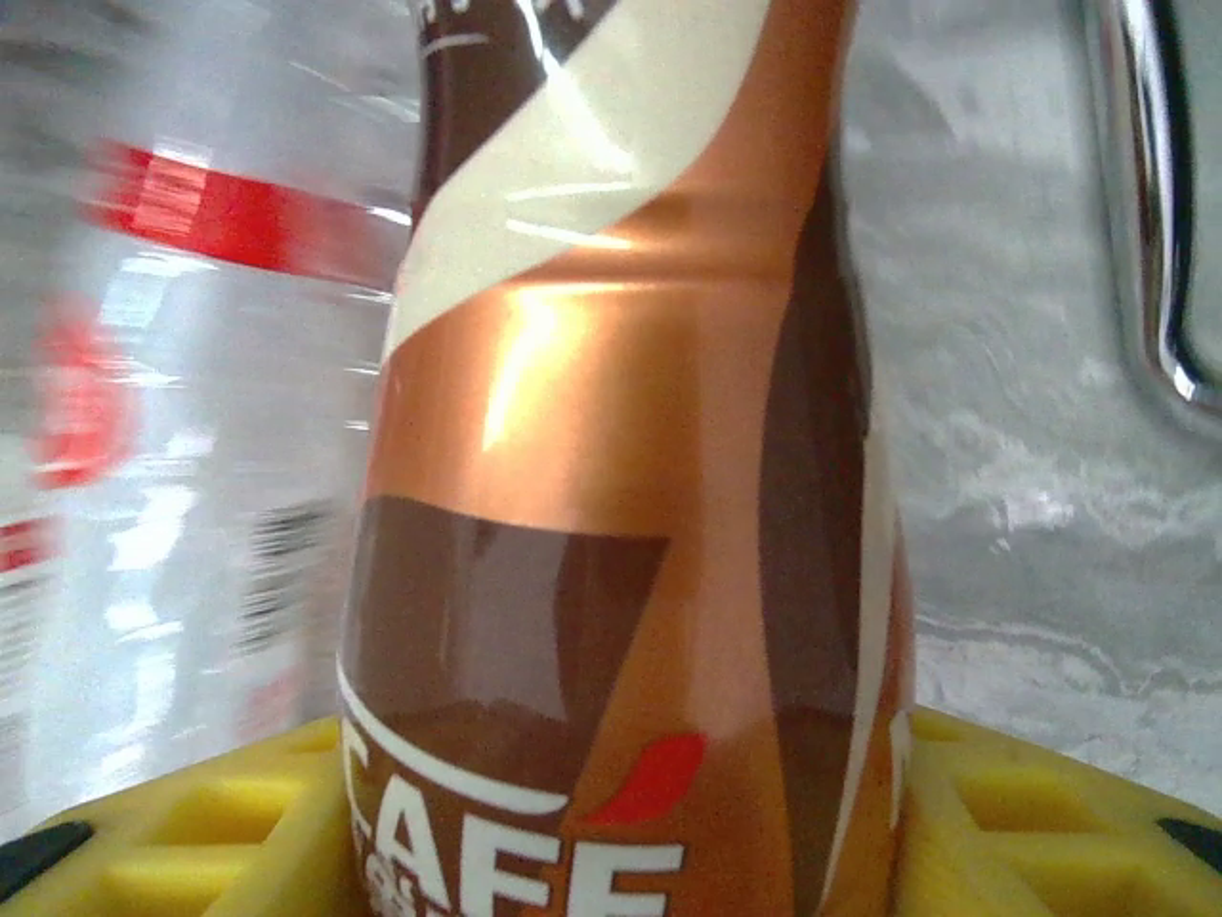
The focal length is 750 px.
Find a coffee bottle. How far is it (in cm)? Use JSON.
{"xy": [625, 654], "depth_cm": 5.2}
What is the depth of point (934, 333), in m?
0.140
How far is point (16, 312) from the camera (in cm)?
18.7
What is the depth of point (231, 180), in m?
0.122
